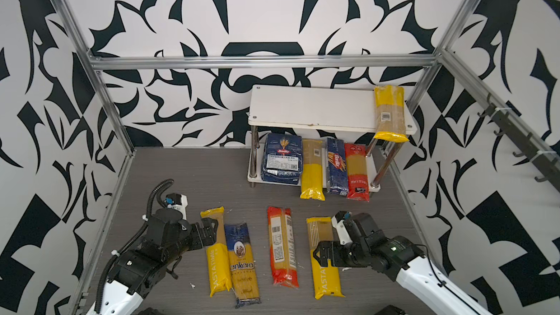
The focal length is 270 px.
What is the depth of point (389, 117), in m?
0.782
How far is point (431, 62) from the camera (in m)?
0.951
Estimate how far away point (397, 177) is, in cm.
120.0
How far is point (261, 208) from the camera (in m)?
1.033
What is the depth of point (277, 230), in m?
0.942
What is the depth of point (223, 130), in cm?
121.1
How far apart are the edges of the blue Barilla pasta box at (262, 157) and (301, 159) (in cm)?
14.6
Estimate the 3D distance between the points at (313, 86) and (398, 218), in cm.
59.2
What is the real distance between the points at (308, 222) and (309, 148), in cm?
31.6
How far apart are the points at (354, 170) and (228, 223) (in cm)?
51.9
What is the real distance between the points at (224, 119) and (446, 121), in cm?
79.9
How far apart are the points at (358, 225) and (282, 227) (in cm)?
35.3
